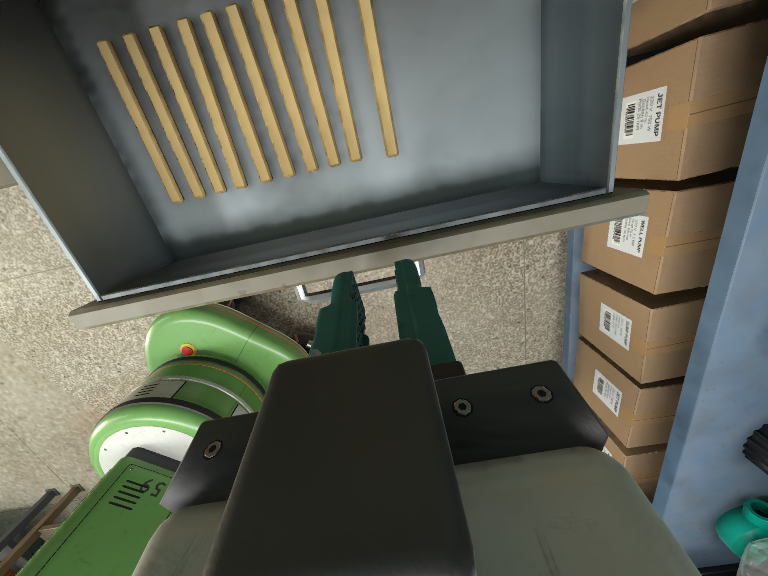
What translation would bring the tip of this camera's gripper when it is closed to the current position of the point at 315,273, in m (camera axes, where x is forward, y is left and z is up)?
(0.047, 0.047, 0.010)

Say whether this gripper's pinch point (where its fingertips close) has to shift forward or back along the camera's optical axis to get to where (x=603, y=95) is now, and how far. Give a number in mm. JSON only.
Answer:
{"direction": "forward", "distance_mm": 28}

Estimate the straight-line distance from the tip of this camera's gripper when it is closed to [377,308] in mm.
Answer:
962

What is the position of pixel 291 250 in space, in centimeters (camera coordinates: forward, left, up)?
(22.7, 7.4, 3.0)

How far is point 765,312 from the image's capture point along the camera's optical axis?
0.52 metres

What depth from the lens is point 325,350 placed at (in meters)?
0.10

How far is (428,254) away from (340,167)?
0.453ft

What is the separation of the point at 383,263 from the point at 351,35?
0.641 feet

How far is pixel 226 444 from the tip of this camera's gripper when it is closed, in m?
0.10

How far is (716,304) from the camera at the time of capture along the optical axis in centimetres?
52.3

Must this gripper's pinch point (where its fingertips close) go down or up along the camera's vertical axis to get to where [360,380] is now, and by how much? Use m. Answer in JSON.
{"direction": "down", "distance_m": 0.017}

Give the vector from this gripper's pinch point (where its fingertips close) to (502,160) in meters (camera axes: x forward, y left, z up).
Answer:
(0.115, -0.117, 0.122)

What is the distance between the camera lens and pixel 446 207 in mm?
258

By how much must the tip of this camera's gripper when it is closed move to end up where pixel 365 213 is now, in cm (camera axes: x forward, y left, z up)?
(13.2, 1.6, 7.6)

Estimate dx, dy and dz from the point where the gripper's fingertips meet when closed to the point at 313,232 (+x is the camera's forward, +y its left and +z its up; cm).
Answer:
(12.9, 6.9, 5.6)

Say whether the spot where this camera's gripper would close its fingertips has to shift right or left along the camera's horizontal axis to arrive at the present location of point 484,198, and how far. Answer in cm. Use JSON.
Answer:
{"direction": "right", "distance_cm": 9.5}

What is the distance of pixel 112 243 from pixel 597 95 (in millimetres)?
391

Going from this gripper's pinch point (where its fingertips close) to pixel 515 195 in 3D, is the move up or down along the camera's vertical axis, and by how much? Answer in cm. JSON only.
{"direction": "up", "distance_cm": 7.8}

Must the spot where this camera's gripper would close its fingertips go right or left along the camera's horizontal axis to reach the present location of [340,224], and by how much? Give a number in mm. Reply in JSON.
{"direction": "left", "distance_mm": 42}

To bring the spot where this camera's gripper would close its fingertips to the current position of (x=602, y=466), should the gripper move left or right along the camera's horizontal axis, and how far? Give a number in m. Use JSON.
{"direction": "right", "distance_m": 0.041}
